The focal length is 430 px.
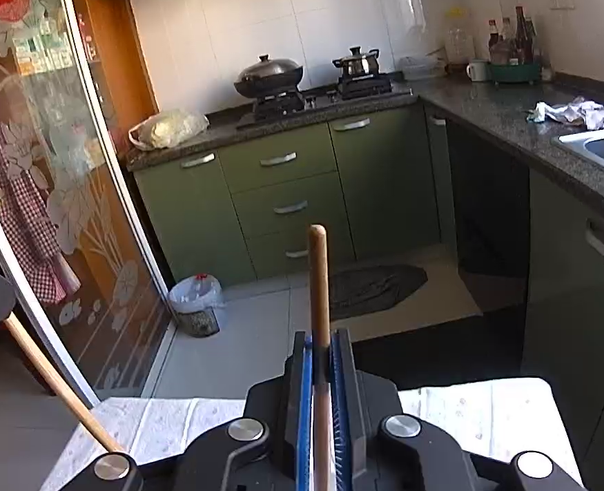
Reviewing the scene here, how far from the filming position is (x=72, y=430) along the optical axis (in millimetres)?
1457

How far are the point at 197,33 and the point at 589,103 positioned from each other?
6.063ft

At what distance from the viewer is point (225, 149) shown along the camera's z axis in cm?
171.2

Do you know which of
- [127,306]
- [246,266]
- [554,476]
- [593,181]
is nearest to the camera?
[554,476]

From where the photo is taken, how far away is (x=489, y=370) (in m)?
1.258

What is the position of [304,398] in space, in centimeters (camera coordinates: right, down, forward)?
(0.1, 3.5, 9.2)

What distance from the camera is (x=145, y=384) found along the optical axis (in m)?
1.566

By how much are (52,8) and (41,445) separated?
175.0 centimetres

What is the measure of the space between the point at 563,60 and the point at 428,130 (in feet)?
2.124

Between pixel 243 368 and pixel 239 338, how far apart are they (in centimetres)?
20.5

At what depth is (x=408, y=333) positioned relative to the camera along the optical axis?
1.557m

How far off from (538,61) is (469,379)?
4.116 feet

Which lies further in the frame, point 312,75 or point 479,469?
point 312,75

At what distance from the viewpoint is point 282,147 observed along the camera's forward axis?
5.611 ft

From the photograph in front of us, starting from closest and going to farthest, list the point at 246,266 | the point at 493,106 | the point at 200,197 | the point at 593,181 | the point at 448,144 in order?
1. the point at 593,181
2. the point at 493,106
3. the point at 448,144
4. the point at 200,197
5. the point at 246,266

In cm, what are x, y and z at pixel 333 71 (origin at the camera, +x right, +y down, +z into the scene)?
(16.1, -90.4, 208.4)

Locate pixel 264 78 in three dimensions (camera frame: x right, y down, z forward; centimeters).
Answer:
(-16.4, -72.1, 174.0)

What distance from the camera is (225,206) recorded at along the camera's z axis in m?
1.830

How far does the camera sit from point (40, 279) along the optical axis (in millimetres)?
1098

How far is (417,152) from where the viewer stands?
1.721 m

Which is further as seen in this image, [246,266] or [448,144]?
[246,266]

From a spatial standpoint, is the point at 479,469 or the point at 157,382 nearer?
the point at 479,469

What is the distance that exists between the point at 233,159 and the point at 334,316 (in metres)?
0.779
